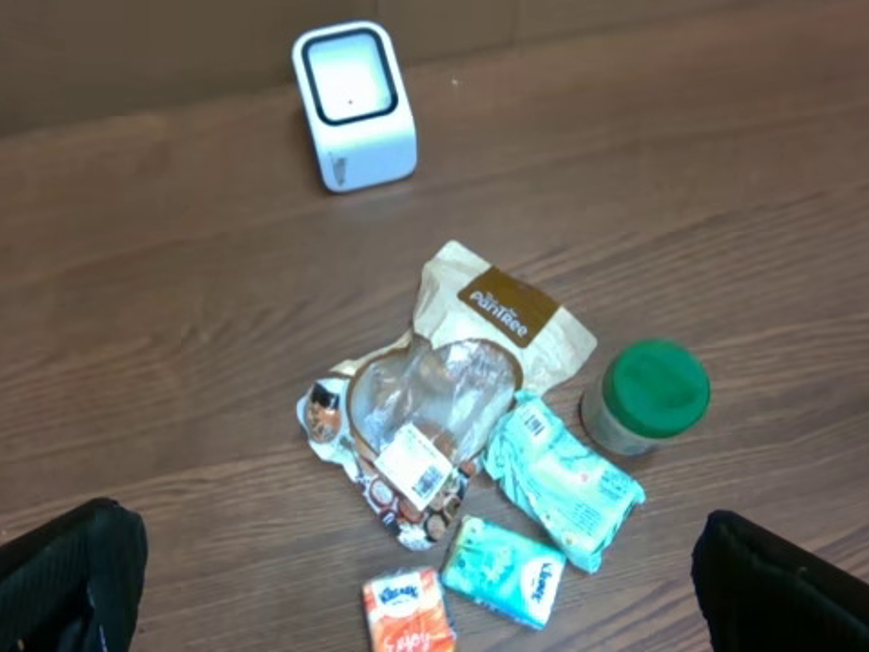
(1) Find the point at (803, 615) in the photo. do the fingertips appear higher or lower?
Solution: higher
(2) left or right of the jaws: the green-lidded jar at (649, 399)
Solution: right
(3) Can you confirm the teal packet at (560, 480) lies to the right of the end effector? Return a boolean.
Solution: true
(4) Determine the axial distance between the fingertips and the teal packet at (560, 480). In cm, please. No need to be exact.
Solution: 26
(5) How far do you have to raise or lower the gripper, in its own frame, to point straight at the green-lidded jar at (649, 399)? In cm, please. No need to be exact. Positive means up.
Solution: -14
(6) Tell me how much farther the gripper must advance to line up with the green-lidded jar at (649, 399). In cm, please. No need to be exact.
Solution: 26
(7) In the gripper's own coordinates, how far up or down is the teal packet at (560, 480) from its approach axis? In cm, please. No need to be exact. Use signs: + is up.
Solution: -22
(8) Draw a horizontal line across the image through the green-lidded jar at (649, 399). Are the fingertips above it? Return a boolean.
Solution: false
